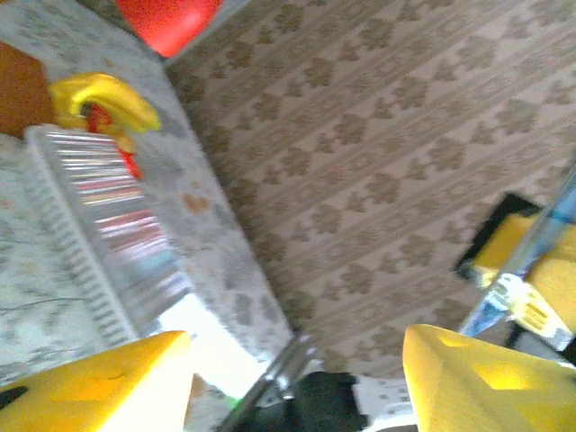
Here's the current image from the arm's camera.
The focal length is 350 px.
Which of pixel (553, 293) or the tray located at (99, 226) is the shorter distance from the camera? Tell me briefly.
pixel (553, 293)
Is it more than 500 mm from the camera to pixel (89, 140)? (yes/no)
No.
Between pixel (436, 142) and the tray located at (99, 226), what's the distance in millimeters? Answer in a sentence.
It's about 598 mm.
